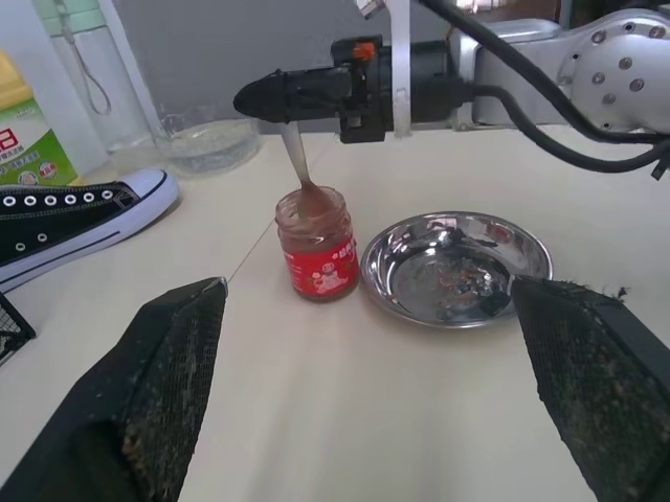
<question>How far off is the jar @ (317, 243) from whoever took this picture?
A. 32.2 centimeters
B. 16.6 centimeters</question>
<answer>A</answer>
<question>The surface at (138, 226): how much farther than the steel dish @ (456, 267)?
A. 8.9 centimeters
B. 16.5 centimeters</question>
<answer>B</answer>
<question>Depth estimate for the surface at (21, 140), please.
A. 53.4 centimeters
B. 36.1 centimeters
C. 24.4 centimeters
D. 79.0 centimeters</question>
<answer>A</answer>
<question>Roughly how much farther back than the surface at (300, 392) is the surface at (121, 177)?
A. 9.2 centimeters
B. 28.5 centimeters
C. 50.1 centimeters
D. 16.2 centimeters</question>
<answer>B</answer>
